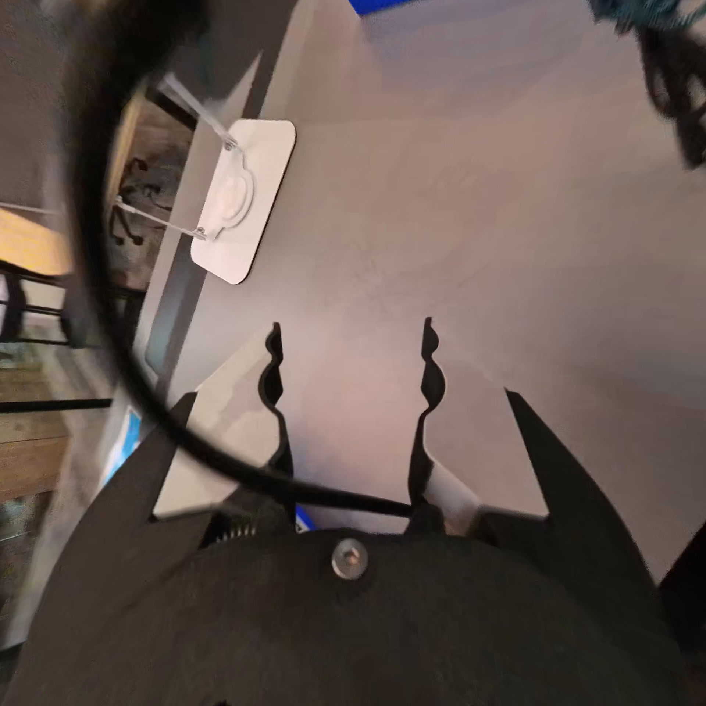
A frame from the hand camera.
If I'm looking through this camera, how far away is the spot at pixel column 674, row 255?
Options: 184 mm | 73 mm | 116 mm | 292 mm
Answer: 184 mm
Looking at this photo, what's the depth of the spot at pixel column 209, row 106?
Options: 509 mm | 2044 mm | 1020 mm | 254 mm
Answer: 509 mm
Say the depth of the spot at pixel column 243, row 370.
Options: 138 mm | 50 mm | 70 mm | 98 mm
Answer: 98 mm
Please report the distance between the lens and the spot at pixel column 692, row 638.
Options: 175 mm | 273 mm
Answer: 175 mm
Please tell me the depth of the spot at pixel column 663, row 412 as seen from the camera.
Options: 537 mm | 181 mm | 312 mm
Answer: 181 mm
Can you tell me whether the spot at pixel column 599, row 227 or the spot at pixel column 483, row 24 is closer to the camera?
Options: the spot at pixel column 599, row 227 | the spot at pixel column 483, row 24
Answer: the spot at pixel column 599, row 227
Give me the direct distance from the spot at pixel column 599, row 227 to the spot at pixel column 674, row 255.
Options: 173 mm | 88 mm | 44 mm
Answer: 44 mm
